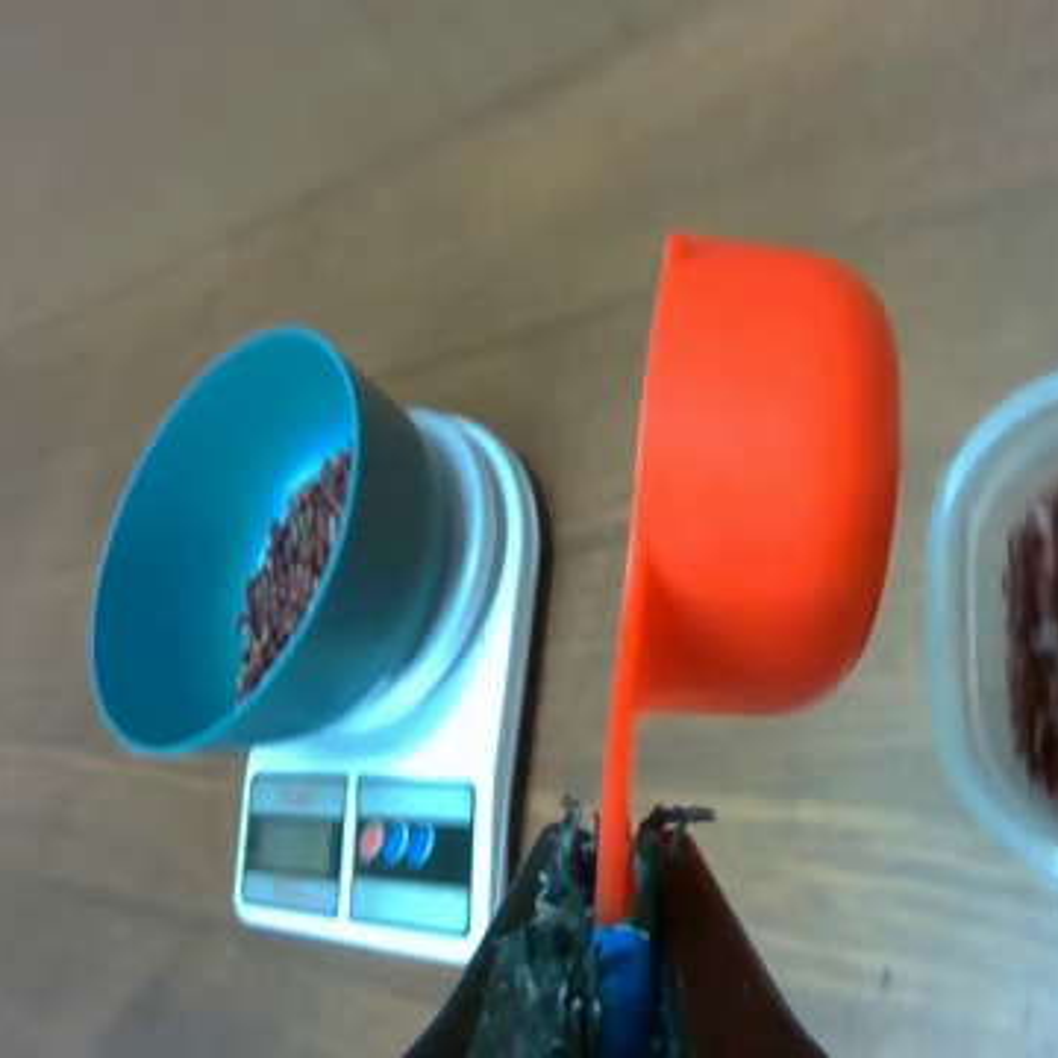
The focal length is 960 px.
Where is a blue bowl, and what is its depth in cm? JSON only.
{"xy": [280, 407], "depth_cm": 41.6}
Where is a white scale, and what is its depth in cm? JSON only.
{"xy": [377, 794], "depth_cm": 37.9}
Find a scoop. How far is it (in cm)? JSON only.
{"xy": [762, 509], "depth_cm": 9.6}
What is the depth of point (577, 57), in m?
0.50
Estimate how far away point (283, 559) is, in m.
0.42
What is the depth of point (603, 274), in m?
0.44
